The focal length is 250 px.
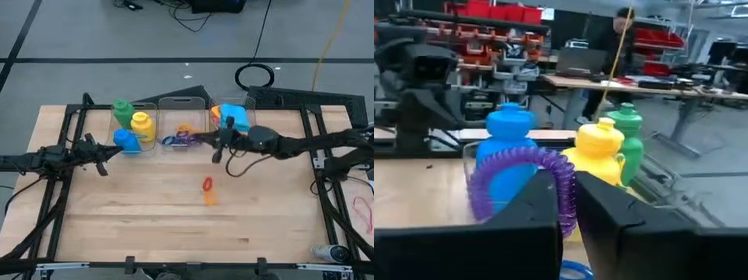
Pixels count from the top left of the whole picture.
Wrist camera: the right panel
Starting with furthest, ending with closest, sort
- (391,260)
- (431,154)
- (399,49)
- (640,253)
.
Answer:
1. (431,154)
2. (399,49)
3. (640,253)
4. (391,260)

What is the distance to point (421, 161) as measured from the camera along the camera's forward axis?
491mm

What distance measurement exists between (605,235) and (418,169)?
0.48m

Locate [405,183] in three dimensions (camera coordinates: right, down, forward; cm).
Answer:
(-27.1, 7.5, 41.9)

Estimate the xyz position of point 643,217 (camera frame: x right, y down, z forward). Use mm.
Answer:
(20, 19, 65)

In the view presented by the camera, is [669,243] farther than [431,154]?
No

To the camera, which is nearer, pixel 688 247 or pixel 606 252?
pixel 688 247

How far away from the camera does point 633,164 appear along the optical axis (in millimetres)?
434

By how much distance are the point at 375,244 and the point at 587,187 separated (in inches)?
2.61

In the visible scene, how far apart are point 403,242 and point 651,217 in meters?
0.05

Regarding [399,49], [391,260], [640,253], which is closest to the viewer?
[391,260]

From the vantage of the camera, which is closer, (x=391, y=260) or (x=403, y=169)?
(x=391, y=260)

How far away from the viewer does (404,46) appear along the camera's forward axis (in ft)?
1.09

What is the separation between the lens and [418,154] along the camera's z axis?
1.576ft

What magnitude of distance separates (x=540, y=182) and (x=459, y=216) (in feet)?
1.07

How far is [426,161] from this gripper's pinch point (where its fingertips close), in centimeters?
47.3

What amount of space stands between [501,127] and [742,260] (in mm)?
252

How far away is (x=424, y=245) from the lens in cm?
3.3

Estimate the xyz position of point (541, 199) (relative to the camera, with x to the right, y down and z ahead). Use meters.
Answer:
(-0.006, 0.017, 0.073)

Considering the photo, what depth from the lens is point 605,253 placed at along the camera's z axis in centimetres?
7.5

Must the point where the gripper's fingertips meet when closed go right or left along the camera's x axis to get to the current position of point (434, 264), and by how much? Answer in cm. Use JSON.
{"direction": "left", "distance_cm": 1.9}

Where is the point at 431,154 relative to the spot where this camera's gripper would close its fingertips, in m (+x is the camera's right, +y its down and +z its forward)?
(-0.259, 0.010, 0.378)

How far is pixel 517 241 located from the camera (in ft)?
0.11

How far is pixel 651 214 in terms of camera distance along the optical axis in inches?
2.62

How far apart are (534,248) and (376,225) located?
38.9 cm

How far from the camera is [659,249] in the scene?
1.93 inches

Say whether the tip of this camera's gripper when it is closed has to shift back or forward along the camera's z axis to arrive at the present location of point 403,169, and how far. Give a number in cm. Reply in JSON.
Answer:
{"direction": "forward", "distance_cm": 34.4}
